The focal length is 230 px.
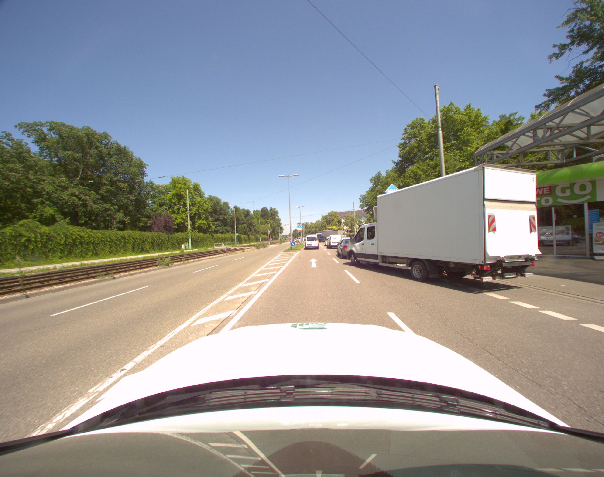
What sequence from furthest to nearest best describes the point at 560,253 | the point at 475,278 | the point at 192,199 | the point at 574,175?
1. the point at 192,199
2. the point at 560,253
3. the point at 574,175
4. the point at 475,278

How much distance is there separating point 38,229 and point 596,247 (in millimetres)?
33977

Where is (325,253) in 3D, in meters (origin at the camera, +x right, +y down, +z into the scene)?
(1.79, 1.51, 21.03)

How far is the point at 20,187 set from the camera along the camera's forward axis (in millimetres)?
21844

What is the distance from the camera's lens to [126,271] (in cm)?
1284

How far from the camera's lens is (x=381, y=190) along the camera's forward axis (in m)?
58.4

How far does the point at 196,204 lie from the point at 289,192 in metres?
28.7

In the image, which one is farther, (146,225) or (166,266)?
(146,225)

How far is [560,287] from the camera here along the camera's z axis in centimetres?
619

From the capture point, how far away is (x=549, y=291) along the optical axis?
6147mm

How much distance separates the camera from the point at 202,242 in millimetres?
45382

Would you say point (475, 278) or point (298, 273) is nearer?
point (475, 278)

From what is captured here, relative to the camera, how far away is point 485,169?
580 cm

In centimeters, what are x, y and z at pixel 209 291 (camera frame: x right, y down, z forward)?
(-279, 156, 653)

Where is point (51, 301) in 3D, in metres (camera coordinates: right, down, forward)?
(-6.97, 1.75, 6.18)

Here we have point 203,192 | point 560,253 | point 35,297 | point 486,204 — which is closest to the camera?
point 486,204

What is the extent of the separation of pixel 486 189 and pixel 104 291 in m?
11.6

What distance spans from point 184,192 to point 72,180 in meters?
17.4

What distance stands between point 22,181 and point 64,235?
7.16 m

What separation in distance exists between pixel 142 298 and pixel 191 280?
8.75ft

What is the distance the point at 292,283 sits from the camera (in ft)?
24.6

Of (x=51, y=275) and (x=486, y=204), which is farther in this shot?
(x=51, y=275)

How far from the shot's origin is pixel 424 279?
7.79 metres
